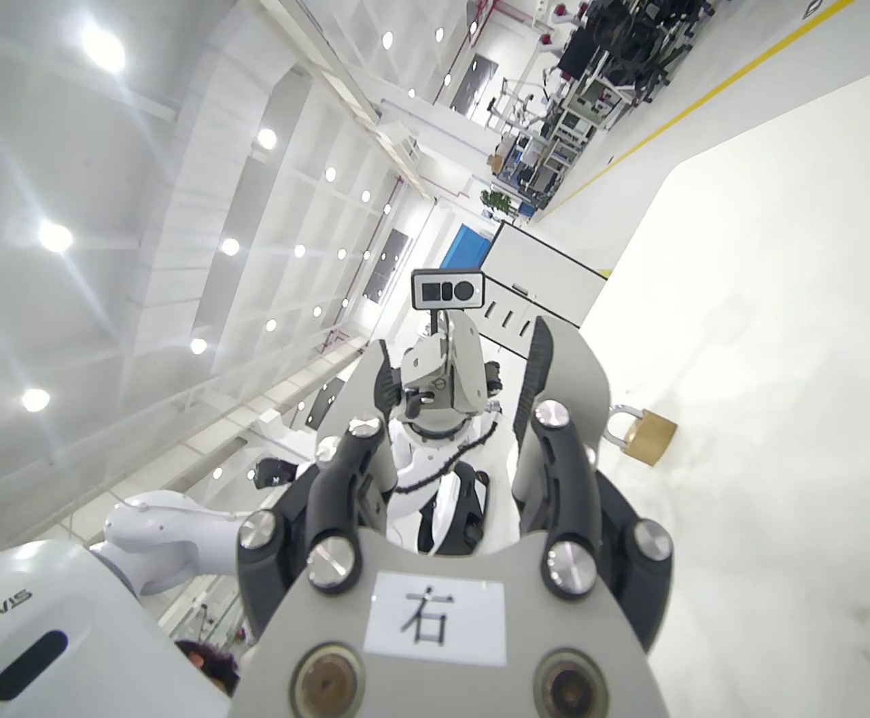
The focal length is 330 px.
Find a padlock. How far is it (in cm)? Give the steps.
Position in the image: (648, 436)
Edges: (627, 455), (648, 410)
Apparent size = sqrt((648 - 627)**2 + (455 - 410)**2) = 50 px
Physical size ~ 4.6 cm
Depth = focal length * physical size / apparent size = 330 * 4.6 / 50 = 30.4 cm
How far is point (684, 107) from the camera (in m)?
2.782
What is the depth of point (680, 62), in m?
3.364
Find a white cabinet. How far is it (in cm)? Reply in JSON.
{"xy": [537, 287], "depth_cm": 224.4}
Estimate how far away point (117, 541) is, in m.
0.453
